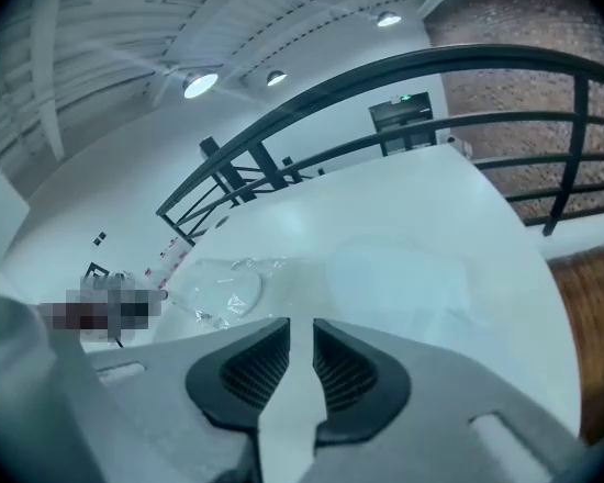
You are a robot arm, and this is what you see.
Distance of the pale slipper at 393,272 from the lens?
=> About 16.2 cm.
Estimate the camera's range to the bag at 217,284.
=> About 30.7 cm.
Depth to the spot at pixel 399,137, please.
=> About 45.7 cm.
